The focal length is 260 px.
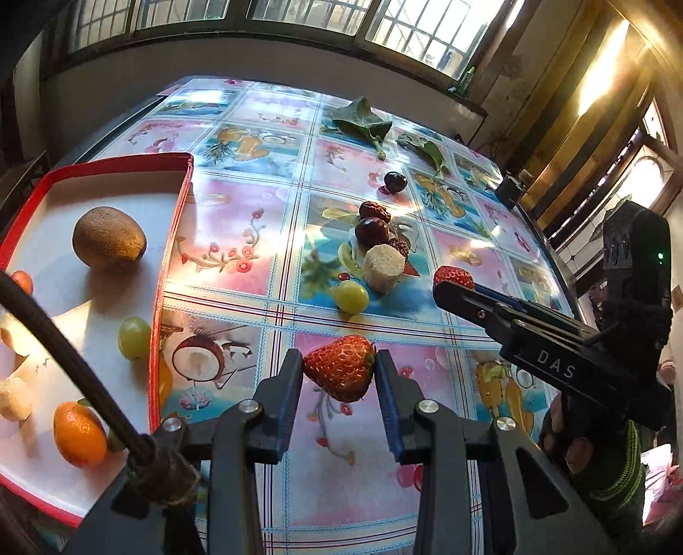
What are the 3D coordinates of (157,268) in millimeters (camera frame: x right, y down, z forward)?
(-127, -14, 152)

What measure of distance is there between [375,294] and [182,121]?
36.5 cm

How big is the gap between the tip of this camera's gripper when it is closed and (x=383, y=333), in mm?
64

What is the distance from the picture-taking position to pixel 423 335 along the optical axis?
0.20 m

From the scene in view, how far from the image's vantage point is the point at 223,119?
302 mm

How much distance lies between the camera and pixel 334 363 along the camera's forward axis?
0.356 ft

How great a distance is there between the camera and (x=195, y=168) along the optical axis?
8.87 inches

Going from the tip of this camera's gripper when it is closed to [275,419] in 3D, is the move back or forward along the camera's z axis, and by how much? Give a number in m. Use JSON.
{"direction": "back", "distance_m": 0.057}

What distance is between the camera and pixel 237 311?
0.526 ft

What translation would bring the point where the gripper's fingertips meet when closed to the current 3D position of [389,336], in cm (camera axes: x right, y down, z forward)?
(3.7, 0.0, 5.6)

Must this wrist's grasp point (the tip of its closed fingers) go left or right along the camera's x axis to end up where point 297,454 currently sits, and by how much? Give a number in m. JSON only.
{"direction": "left", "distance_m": 0.022}

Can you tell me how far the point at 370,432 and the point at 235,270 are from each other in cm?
14.0

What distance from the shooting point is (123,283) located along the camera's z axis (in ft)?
0.45

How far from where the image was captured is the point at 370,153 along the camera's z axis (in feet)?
1.16

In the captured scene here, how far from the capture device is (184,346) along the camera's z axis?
0.445ft

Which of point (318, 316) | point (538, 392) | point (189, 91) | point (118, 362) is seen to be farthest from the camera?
point (189, 91)

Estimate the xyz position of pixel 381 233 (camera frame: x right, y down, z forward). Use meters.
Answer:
(0.037, -0.047, 0.218)

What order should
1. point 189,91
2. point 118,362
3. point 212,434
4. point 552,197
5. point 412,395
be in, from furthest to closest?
1. point 552,197
2. point 189,91
3. point 118,362
4. point 412,395
5. point 212,434

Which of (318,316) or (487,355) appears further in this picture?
(487,355)

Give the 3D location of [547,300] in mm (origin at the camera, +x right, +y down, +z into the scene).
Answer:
(309, 18, 300)

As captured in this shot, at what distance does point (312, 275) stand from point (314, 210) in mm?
75

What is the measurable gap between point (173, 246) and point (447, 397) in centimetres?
23.4

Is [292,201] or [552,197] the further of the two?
[552,197]

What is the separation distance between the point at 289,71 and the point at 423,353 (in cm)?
124.0

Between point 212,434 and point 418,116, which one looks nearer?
point 212,434

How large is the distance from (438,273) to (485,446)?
13.8 centimetres

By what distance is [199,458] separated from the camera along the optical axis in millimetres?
61
